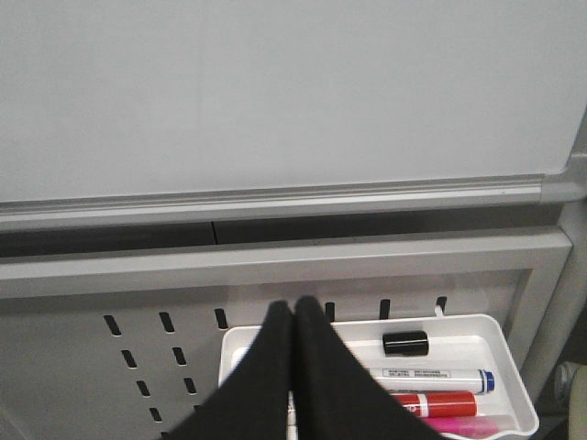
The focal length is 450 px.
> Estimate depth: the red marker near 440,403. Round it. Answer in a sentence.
The distance between the lens and the red marker near 440,403 is 0.30m.
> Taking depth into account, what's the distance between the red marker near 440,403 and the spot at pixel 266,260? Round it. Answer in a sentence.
From the red marker near 440,403 to the spot at pixel 266,260 it is 0.15m.
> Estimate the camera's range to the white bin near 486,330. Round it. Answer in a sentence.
The distance between the camera and the white bin near 486,330 comes out to 0.33m.
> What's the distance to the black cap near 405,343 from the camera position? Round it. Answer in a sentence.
From the viewpoint of this photo, the black cap near 405,343 is 0.33m away.
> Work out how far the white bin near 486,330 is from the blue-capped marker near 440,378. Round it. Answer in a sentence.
Measured point to point, the white bin near 486,330 and the blue-capped marker near 440,378 are 0.05m apart.
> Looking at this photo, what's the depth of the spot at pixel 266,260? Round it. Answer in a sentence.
The camera is separated from the spot at pixel 266,260 by 0.30m.
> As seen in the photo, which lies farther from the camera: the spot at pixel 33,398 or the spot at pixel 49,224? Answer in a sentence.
Of the spot at pixel 33,398 and the spot at pixel 49,224, the one with the larger depth is the spot at pixel 33,398.
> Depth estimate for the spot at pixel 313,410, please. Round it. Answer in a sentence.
Relative to the camera, the spot at pixel 313,410 sits at a depth of 0.07m.
